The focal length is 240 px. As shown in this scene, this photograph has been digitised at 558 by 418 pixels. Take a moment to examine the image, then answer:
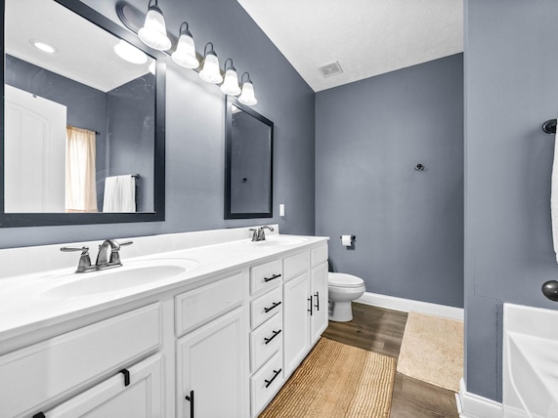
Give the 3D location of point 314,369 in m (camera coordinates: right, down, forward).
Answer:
(0.24, 1.07, 1.56)

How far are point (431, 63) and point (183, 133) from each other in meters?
2.52

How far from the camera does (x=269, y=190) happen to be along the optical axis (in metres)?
2.14

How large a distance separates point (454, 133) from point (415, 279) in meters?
1.51

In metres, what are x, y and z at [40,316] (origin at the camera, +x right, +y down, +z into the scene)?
(-0.48, 0.22, 0.51)

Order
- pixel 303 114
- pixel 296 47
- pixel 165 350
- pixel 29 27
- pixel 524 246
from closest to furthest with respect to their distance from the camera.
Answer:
pixel 165 350 → pixel 29 27 → pixel 524 246 → pixel 296 47 → pixel 303 114

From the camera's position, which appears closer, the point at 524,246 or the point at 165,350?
the point at 165,350

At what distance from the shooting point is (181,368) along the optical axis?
2.57 feet

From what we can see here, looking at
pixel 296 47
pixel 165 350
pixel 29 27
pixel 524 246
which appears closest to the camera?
pixel 165 350

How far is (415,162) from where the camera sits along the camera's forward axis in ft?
7.87

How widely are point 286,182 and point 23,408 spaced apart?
213cm

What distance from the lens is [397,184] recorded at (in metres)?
2.49

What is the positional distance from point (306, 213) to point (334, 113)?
1.28 m

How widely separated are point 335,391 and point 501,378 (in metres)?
0.85

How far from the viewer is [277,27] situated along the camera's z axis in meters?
2.04

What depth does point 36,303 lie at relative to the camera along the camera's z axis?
1.97 ft

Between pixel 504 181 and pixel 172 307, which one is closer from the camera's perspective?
pixel 172 307

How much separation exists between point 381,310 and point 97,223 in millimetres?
2599

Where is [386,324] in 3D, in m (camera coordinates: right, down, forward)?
(1.02, 1.09, 2.19)

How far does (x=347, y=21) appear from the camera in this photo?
6.32 feet

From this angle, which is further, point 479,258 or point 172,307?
point 479,258

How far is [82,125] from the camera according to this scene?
1.03 meters

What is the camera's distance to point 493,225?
3.79 feet
